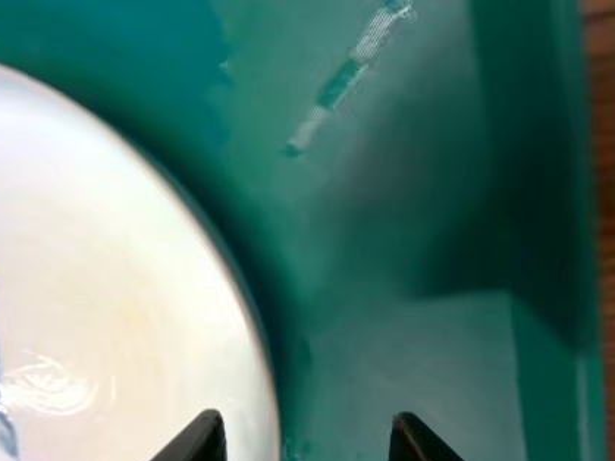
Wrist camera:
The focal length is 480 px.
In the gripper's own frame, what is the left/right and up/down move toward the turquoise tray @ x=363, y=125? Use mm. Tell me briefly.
Go 13 mm right and 54 mm up.
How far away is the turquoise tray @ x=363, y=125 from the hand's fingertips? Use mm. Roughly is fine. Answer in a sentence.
Measured from the fingertips, the turquoise tray @ x=363, y=125 is 71 mm away.
